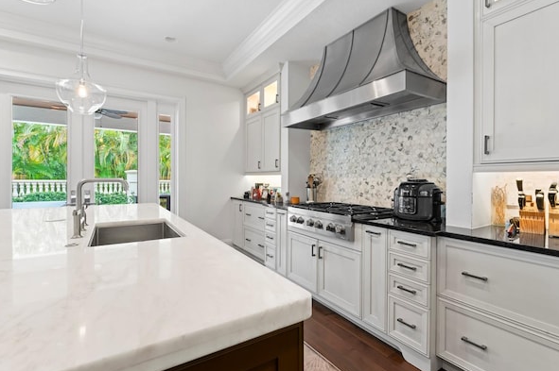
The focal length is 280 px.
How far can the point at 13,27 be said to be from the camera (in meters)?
3.23

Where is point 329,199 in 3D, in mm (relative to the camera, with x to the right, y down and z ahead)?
(639, 180, 3615)

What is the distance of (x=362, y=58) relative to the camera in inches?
104

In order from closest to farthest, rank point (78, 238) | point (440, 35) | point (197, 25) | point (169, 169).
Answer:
point (78, 238), point (440, 35), point (197, 25), point (169, 169)

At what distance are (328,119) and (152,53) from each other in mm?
2756

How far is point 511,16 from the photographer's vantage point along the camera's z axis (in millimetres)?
1613

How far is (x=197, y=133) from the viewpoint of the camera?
180 inches

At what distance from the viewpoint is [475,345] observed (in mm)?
1584

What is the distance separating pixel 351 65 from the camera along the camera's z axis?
8.94ft

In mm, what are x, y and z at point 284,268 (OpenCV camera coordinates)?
(54, 945, 3242)

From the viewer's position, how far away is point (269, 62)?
3.80 metres

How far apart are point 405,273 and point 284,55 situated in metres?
2.89

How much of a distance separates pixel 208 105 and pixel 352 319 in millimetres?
3793

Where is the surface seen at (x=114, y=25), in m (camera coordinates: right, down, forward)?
(-1.96, -1.90, 3.40)

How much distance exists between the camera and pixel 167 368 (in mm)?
540

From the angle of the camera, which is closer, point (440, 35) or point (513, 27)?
point (513, 27)

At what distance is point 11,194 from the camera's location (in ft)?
11.7

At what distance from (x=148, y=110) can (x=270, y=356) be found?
4.42 metres

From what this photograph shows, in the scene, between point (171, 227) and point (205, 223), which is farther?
point (205, 223)

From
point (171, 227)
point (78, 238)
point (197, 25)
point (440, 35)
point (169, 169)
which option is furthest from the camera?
point (169, 169)

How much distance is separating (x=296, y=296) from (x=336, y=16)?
109 inches

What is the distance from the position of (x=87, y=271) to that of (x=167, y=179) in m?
3.82

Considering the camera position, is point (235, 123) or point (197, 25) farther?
point (235, 123)
